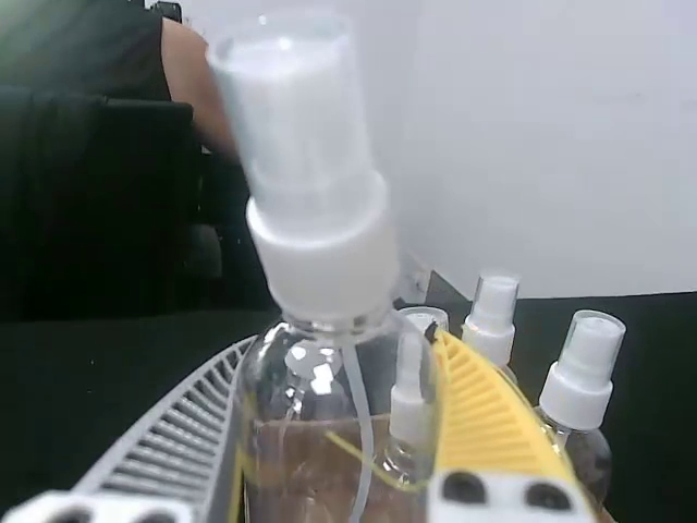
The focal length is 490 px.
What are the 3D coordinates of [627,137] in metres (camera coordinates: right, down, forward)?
(0.502, -0.200, 0.852)

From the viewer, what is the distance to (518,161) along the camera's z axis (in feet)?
3.563

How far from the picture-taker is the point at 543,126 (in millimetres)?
1017

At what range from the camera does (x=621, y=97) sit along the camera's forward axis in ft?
2.814

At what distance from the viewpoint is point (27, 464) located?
0.281m

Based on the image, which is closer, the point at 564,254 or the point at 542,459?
the point at 542,459

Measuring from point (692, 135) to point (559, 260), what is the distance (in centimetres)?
33.9

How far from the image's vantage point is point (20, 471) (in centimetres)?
27.5

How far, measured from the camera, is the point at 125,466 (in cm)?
8.1

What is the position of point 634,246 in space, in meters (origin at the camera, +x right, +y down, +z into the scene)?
(0.514, -0.013, 0.854)

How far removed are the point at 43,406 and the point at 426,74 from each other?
1327 millimetres

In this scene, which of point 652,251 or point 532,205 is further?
point 532,205

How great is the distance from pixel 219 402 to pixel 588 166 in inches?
38.87

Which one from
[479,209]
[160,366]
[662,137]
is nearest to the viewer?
[160,366]

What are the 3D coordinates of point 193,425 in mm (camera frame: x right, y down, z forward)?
(-27, 32, 93)

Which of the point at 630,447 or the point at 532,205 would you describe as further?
the point at 532,205

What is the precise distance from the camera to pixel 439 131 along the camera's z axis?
1346 millimetres

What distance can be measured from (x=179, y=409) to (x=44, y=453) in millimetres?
254

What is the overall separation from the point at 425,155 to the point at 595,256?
601mm

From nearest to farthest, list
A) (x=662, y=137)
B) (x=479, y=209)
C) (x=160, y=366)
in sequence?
(x=160, y=366)
(x=662, y=137)
(x=479, y=209)

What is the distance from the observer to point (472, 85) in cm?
122.3

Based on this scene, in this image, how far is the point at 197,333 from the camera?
419mm

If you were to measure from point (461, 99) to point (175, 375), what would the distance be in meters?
1.111
